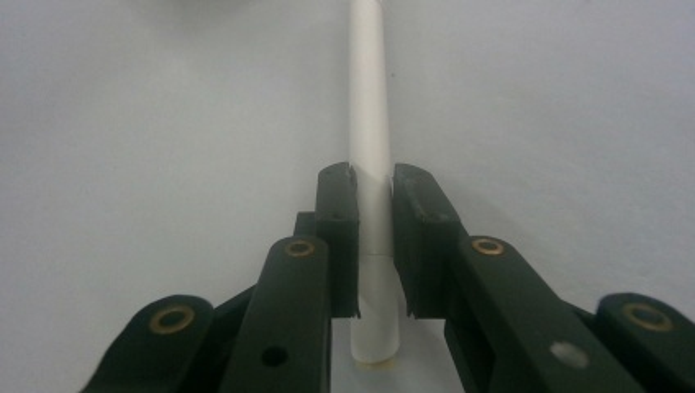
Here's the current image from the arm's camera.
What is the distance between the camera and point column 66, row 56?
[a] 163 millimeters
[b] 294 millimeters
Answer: a
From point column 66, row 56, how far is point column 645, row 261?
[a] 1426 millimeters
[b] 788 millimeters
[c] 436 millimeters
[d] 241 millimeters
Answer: d
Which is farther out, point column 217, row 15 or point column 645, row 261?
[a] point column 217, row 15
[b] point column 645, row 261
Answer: a
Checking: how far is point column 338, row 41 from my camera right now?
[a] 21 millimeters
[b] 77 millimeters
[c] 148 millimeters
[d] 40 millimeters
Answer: c
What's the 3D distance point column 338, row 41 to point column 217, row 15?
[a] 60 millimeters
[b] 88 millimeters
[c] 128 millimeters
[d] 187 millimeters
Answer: a
